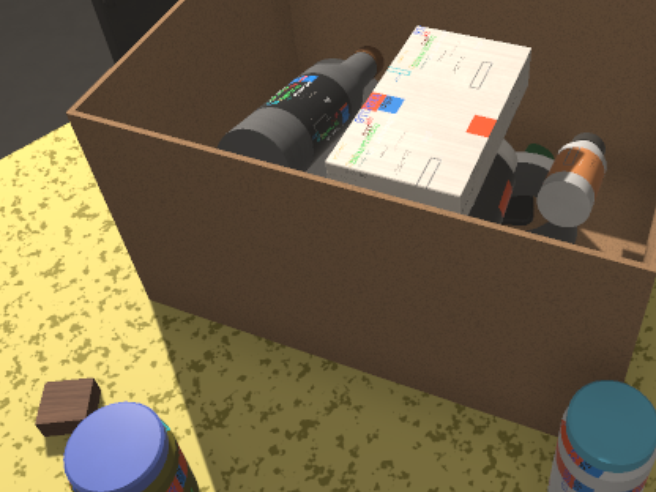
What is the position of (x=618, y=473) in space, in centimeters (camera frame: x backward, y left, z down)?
(-49.2, -17.6, 13.7)

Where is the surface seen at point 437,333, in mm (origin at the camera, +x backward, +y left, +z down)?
(-581, -78, 62)

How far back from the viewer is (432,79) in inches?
23.96

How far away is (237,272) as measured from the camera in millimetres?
639

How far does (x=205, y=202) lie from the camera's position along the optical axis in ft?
1.913

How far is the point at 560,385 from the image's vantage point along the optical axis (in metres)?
0.563

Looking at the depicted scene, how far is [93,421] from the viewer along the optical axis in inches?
22.16

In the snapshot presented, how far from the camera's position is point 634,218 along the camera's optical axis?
2.413ft

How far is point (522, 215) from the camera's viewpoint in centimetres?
74.2

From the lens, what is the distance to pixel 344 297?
0.599 m
